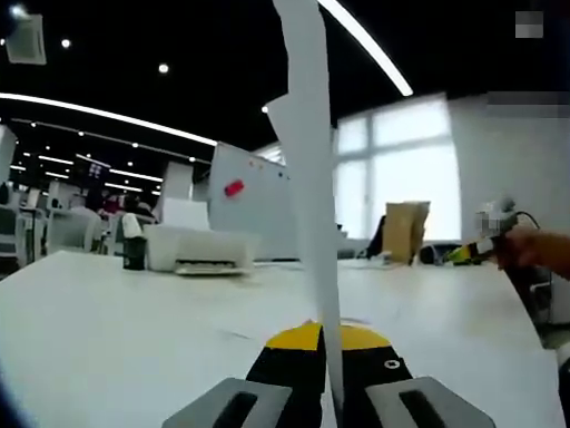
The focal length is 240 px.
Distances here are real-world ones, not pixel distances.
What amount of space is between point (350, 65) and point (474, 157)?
1859 millimetres

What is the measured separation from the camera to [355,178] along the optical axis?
295.9 cm

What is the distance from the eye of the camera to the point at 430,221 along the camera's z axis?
7.051 feet

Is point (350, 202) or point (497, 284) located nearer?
point (497, 284)

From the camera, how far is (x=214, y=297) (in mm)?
479

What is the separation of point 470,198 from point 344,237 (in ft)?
4.95

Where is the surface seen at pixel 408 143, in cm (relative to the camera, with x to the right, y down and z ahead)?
(144.5, -86.0, 244.0)

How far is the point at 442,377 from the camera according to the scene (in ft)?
0.48

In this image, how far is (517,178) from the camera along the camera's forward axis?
1.41m

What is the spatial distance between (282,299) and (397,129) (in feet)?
9.09

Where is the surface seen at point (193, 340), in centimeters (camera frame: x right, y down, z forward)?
(-12.2, 15.7, 25.0)

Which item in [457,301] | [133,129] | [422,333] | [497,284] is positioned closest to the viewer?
[422,333]

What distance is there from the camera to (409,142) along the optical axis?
7.961ft

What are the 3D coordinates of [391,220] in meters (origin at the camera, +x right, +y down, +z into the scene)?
(0.785, 0.046, 1.618)

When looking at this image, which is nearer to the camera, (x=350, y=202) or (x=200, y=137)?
(x=350, y=202)

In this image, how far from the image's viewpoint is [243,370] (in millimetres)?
196

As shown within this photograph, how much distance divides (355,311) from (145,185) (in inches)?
258.00

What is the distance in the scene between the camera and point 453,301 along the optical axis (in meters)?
0.41

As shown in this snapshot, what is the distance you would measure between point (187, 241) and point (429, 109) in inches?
112.71

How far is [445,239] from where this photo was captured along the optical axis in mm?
1990

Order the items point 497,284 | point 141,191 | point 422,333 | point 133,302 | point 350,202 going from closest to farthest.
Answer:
1. point 422,333
2. point 133,302
3. point 497,284
4. point 350,202
5. point 141,191

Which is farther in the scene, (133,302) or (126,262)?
(126,262)

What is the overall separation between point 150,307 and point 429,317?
49.7cm
